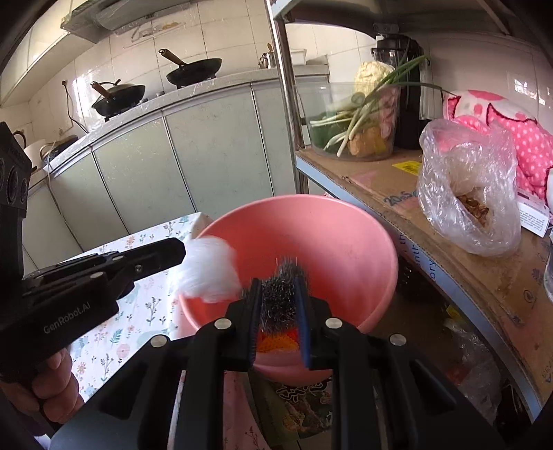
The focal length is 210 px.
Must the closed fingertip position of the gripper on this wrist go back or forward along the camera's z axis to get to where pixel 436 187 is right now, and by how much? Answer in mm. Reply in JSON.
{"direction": "forward", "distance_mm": 25}

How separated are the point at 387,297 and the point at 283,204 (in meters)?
0.190

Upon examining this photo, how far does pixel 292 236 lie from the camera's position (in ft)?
1.034

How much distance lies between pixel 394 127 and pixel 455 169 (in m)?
0.235

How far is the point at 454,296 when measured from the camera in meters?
0.156

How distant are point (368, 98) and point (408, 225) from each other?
0.764ft

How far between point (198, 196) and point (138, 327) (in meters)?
0.833

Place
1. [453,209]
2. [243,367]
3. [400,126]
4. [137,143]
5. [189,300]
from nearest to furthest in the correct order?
[243,367], [453,209], [189,300], [400,126], [137,143]

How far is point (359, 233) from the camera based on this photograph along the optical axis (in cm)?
25.2

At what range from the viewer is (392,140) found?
1.168 feet

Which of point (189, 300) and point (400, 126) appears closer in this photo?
point (189, 300)

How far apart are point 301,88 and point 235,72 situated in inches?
44.79

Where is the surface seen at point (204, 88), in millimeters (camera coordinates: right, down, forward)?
(-301, -574, 702)

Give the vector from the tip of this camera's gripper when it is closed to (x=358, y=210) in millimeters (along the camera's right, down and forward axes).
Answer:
(97, -58, 114)

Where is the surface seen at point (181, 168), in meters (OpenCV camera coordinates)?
(-0.427, -0.269, 0.861)

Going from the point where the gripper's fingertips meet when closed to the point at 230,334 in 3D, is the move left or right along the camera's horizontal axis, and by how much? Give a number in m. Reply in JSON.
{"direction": "left", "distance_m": 0.020}

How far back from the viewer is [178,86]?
0.857 m

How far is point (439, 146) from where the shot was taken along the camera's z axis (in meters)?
0.148

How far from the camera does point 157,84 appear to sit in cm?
100.3

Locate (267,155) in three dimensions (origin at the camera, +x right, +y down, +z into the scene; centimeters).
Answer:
(-4.6, -34.2, 95.7)

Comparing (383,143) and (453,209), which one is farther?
(383,143)

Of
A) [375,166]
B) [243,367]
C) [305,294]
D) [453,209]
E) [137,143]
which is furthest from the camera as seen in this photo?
[137,143]

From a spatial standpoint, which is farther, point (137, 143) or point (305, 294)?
point (137, 143)

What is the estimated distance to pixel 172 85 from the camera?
104.3 centimetres

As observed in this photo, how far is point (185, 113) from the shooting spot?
741 mm

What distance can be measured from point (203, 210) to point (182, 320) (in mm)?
871

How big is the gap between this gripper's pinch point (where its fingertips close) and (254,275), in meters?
0.192
